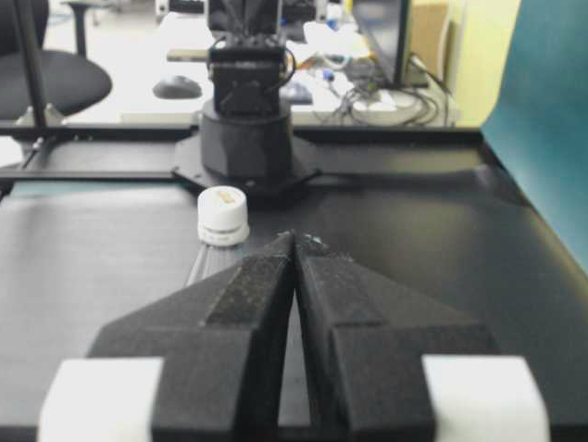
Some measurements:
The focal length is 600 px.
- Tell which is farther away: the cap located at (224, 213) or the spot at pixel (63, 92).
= spot at pixel (63, 92)
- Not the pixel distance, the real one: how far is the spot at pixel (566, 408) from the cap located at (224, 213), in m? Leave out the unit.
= 0.319
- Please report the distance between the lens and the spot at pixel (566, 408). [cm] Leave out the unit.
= 47.7
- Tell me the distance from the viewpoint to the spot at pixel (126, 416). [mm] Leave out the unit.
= 72
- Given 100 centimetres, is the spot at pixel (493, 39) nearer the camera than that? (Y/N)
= N.
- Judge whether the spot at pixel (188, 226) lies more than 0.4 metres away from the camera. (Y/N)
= Y.
